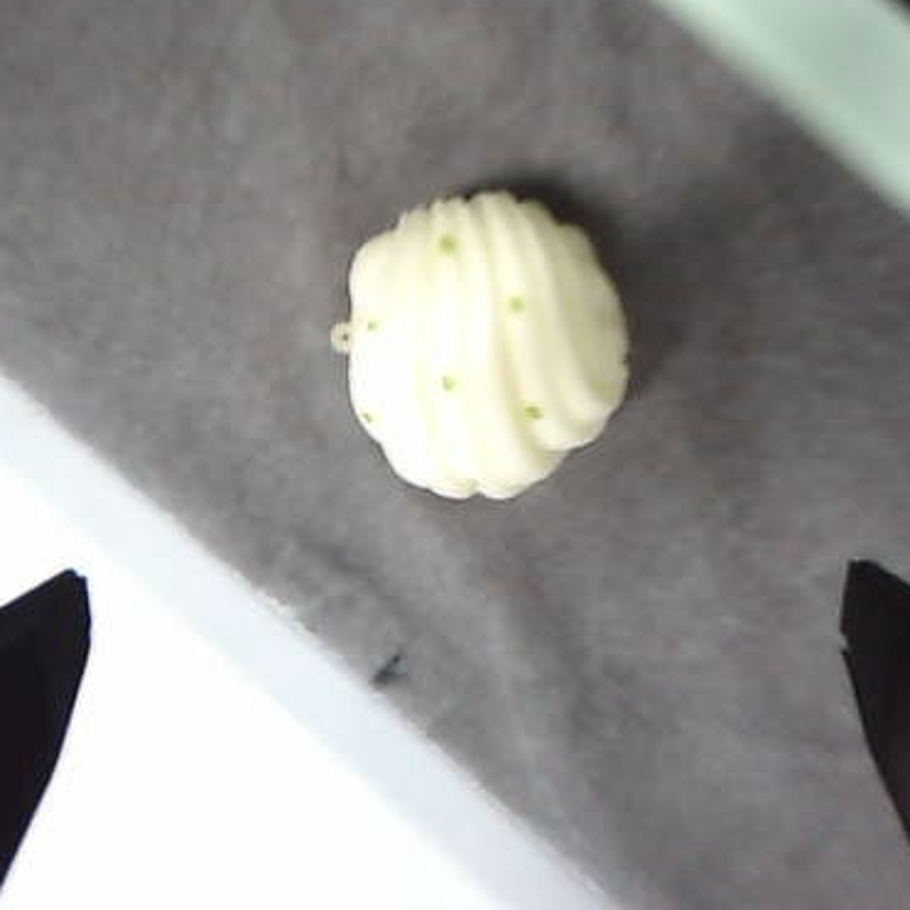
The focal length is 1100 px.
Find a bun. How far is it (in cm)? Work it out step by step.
Location: (489, 344)
Endpoints: (400, 219), (560, 460)
Size in the image = √((560 - 400)² + (460 - 219)²) = 289 px
True size ≈ 5.6 cm
Distance = focal length · true size / size in the image = 1100 · 5.6 / 289 = 21.3 cm
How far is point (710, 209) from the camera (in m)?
0.22
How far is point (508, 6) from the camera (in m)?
0.21
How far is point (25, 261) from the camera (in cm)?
23.6
